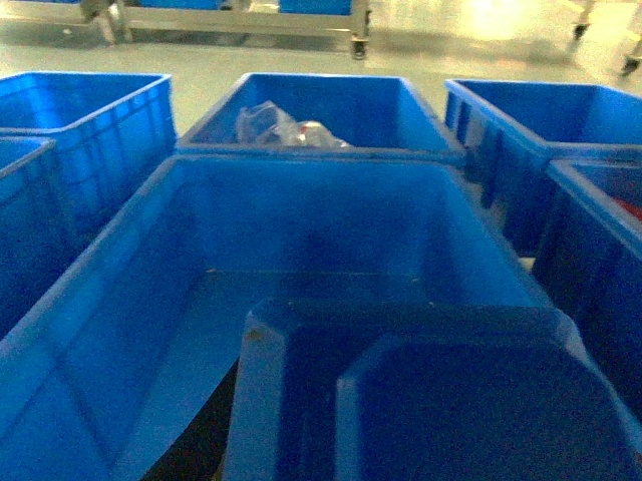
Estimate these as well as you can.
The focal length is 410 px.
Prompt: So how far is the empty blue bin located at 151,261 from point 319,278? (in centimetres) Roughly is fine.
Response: approx. 21 centimetres

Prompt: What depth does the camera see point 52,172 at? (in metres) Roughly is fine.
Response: approx. 0.48 metres

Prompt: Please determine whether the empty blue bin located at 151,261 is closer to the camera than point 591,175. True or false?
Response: true

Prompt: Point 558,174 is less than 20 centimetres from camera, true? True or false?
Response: false

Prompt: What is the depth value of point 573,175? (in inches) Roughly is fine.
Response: approx. 17 inches

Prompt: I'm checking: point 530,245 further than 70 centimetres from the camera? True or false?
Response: false

